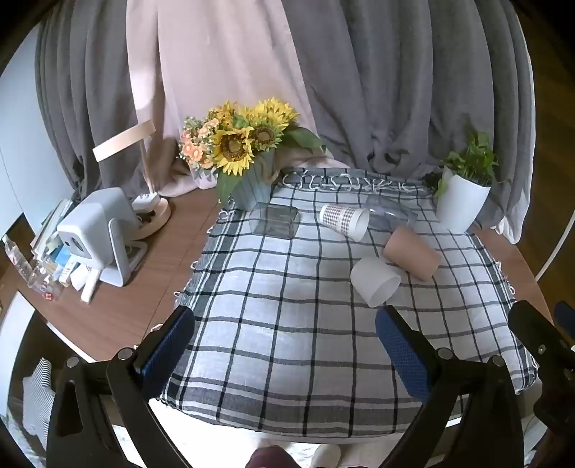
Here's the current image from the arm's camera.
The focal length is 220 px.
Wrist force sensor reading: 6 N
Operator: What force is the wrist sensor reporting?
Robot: The wrist sensor is reporting a force of 6 N.
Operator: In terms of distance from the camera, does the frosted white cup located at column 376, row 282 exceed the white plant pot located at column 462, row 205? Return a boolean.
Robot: false
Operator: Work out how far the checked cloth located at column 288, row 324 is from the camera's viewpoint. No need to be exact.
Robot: 32 cm
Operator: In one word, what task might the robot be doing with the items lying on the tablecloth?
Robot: Tidying
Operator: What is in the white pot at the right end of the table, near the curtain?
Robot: A green leafy plant
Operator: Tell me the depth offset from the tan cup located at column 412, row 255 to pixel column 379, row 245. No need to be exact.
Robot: 9 cm
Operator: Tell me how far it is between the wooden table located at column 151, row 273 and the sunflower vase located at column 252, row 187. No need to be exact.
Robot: 30 cm
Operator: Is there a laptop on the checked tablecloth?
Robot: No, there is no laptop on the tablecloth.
